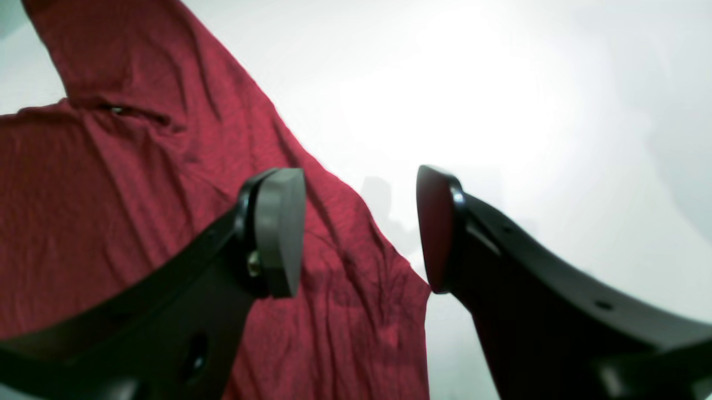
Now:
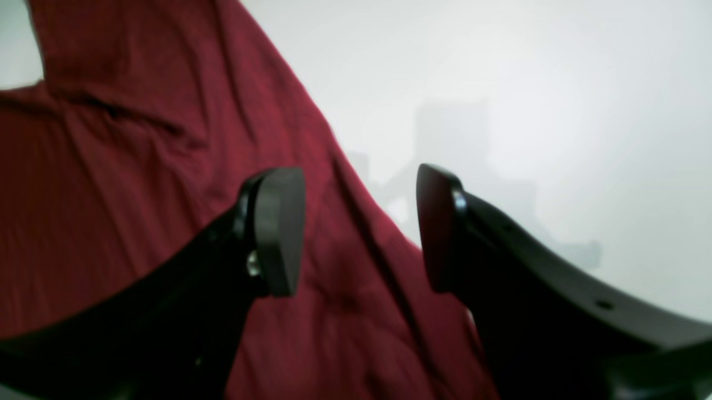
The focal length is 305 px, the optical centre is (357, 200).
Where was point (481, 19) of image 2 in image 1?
[405, 18]
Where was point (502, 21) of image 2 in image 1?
[420, 18]
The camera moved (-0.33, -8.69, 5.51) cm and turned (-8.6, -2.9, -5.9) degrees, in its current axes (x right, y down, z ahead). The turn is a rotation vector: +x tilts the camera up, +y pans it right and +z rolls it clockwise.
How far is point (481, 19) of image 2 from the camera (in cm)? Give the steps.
Match in image 1: (405, 18)
Lens distortion: small
With the camera's turn undone = (405, 18) rotated by (8.6, 2.9, 5.9) degrees = (451, -46)
Disparity in y = -46 − 19 = -65 px
Pixels from centre = -46 − 200 = -246 px
Depth = (focal length × move down − pixels from centre × move ahead) / disparity = (305 × (-8.69) − (-246) × 5.51) / (-65) = (-2650.45 − (-1355.46)) / (-65) = -1294.99 / (-65) = 19.9 cm
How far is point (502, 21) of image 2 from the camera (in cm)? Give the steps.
Match in image 1: (420, 18)
Lens distortion: small
With the camera's turn undone = (420, 18) rotated by (8.6, 2.9, 5.9) degrees = (468, -44)
Disparity in y = -44 − 21 = -65 px
Pixels from centre = -44 − 200 = -244 px
Depth = (focal length × move down − pixels from centre × move ahead) / disparity = (305 × (-8.69) − (-244) × 5.51) / (-65) = (-2650.45 − (-1344.44)) / (-65) = -1306.01 / (-65) = 20.1 cm
